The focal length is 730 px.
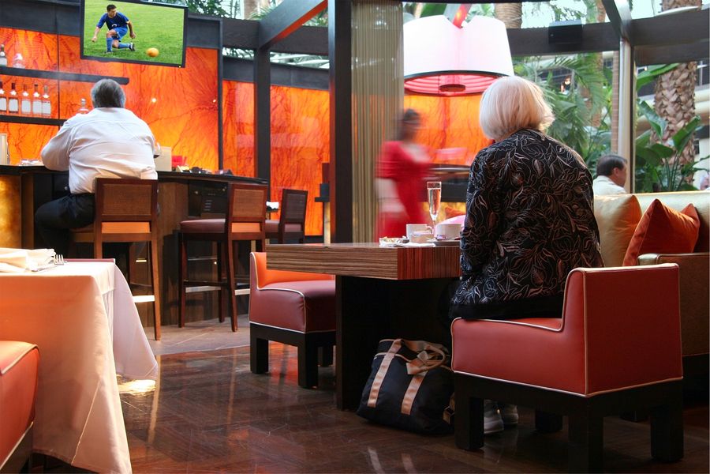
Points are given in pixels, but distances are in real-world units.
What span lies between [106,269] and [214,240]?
3227 mm

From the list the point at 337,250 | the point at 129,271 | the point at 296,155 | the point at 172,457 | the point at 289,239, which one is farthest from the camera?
the point at 296,155

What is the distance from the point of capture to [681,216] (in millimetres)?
3309

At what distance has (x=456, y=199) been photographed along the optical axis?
31.9 feet

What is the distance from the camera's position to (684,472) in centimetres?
238

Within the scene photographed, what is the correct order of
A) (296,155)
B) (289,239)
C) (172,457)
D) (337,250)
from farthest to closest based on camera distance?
(296,155)
(289,239)
(337,250)
(172,457)

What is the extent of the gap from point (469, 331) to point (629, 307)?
21.3 inches

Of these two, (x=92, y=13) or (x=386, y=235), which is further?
(x=92, y=13)

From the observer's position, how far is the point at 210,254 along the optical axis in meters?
6.30

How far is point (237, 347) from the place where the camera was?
4953 mm

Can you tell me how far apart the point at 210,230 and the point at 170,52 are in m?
3.78

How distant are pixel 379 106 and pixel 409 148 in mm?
2822

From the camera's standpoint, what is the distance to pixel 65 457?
201 cm

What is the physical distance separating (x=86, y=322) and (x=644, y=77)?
9671mm

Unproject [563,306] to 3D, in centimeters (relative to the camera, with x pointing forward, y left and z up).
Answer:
(232, -67, -22)

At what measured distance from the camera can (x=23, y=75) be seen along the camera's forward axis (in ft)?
28.0

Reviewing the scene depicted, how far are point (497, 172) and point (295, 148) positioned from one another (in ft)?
29.7

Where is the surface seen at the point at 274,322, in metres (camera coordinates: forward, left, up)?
(3.80, 0.42, -0.45)

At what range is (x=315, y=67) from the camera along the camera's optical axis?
11734 millimetres

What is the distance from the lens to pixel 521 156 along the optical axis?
2562 millimetres

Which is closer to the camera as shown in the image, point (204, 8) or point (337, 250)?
point (337, 250)

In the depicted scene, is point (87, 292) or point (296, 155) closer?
point (87, 292)

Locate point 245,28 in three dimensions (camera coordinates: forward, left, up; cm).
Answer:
(959, 144, 274)
